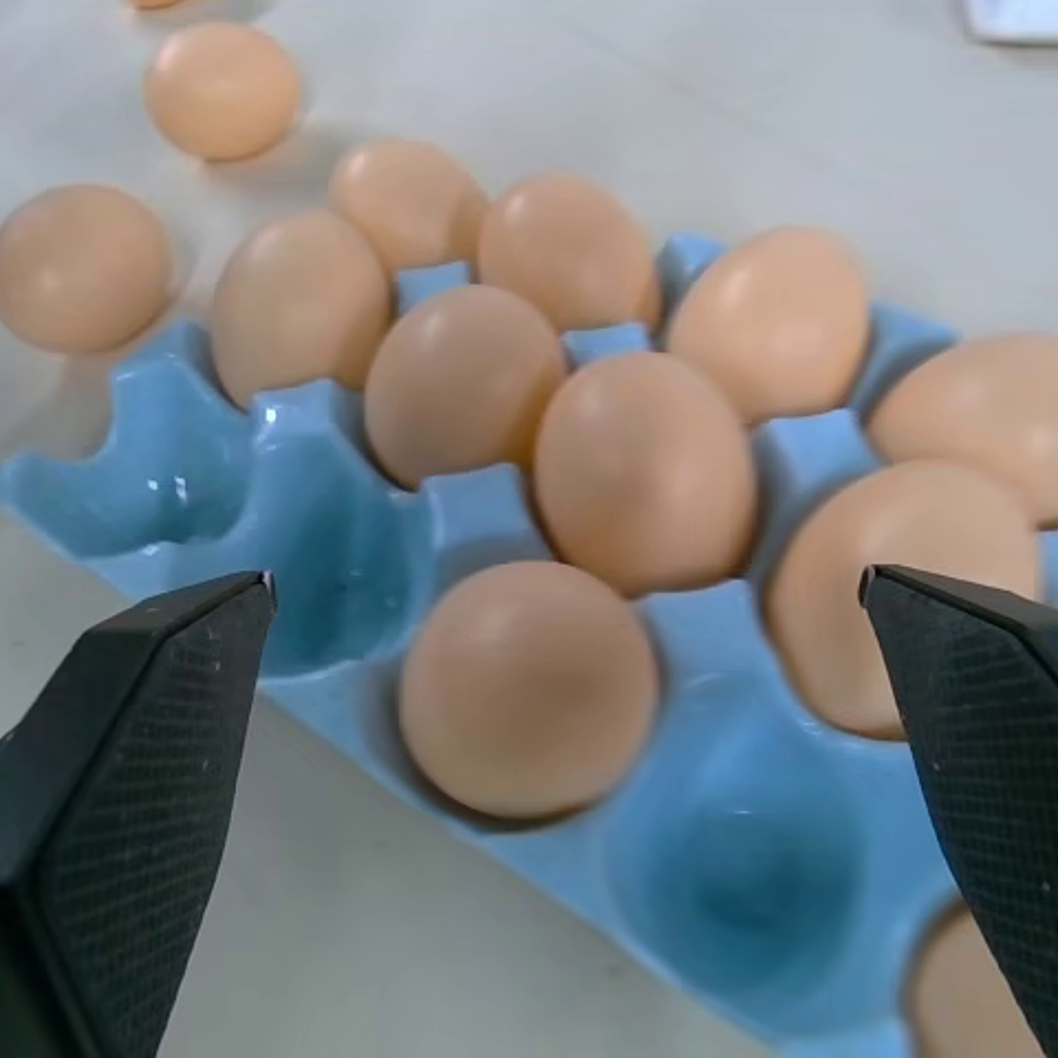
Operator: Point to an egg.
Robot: 525,686
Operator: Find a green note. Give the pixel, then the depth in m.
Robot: not in view
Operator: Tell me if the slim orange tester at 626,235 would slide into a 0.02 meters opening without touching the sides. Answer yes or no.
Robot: not in frame
